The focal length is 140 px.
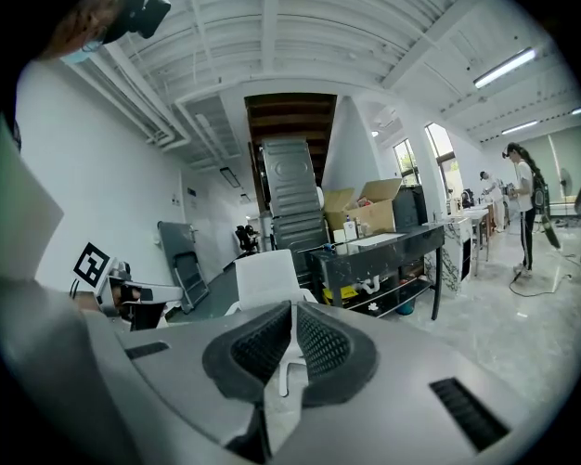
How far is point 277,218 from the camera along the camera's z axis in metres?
1.339

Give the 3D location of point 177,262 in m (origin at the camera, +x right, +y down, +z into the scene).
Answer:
(-1.381, 0.364, 1.437)

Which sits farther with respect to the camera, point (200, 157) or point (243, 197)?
point (243, 197)

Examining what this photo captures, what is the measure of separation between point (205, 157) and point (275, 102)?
5.641ft

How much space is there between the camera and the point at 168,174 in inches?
66.91

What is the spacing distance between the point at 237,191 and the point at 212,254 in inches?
91.37

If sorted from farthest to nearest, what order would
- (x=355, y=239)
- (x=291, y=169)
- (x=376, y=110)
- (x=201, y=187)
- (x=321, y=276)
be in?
(x=201, y=187)
(x=376, y=110)
(x=291, y=169)
(x=355, y=239)
(x=321, y=276)

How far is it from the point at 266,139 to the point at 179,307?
7.250 ft

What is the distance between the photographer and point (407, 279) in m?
1.053

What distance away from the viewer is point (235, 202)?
4372 millimetres

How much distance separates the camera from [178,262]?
1.450 meters

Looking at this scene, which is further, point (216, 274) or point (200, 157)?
point (216, 274)

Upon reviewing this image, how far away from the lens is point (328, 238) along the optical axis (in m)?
1.415

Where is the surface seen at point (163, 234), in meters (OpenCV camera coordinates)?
(-1.452, 0.023, 1.294)

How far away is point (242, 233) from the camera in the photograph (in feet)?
15.318

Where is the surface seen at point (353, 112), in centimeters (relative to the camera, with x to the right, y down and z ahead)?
(86.8, -168.0, 149.9)

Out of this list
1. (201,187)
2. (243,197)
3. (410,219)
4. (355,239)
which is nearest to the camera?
(355,239)

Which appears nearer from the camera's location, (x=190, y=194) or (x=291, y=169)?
(x=291, y=169)

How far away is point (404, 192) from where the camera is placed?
1.580 m

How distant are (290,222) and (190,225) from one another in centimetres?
197.5

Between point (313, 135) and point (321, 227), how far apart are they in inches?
66.97

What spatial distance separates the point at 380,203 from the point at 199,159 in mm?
3157

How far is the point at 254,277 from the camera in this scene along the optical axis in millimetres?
1035
